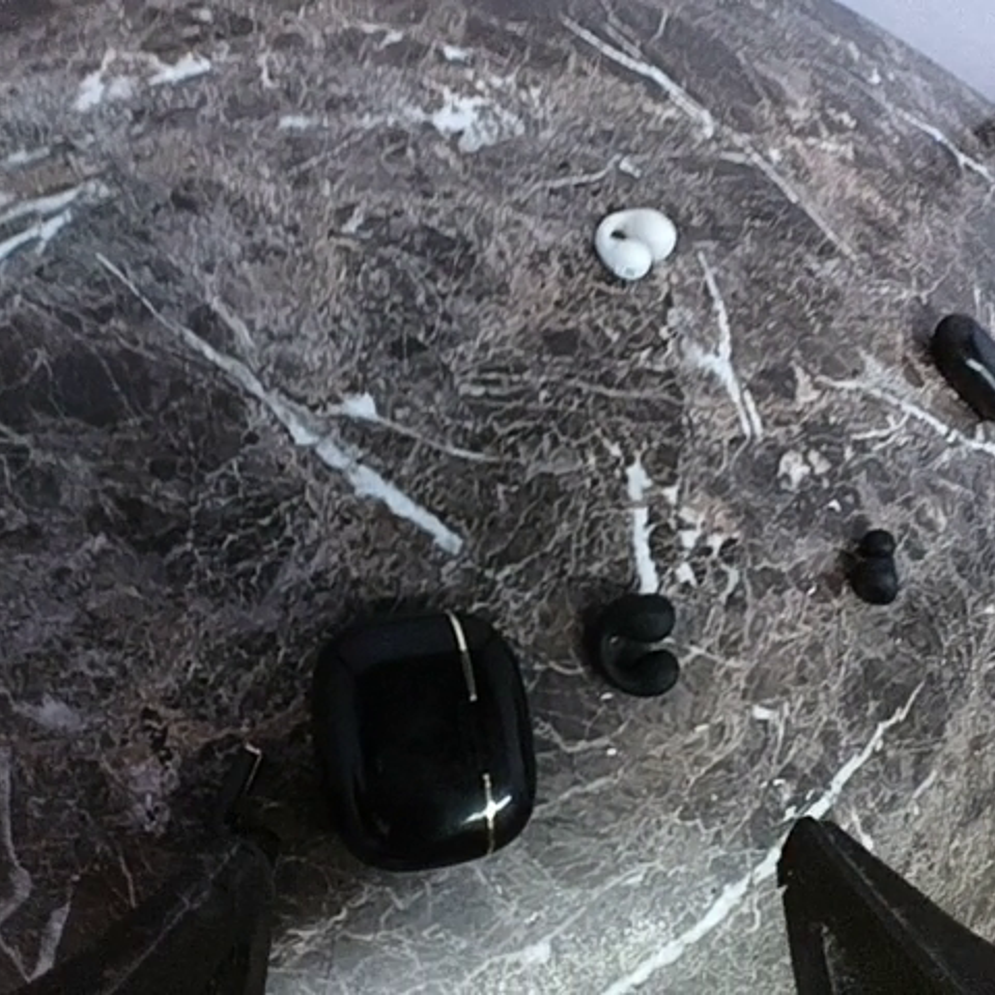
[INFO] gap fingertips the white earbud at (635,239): 19 cm
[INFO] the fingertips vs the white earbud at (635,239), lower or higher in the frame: lower
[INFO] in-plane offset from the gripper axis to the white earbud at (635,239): 4 cm right, 8 cm up
